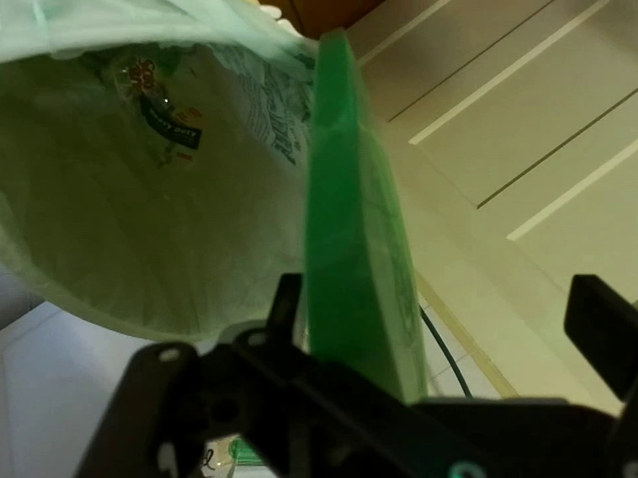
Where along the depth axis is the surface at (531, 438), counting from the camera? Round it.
8 centimeters
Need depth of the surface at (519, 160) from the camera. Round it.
105 centimeters
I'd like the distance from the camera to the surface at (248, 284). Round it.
39 centimeters
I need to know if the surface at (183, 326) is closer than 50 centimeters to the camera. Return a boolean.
true
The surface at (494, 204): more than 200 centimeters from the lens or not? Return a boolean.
false
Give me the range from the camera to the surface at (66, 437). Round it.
45 centimeters
